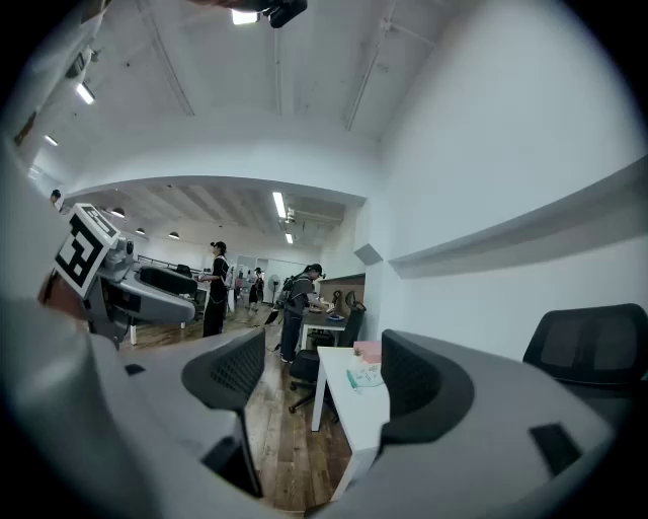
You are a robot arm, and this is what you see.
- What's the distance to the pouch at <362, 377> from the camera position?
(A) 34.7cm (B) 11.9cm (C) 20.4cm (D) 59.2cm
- D
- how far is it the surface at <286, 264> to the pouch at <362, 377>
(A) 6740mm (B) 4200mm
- B
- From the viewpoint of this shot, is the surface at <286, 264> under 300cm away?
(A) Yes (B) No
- B
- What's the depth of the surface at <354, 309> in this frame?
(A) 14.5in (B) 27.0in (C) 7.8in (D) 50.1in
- D
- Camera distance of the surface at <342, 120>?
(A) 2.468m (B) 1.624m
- B
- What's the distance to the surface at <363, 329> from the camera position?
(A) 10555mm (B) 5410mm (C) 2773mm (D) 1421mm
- D
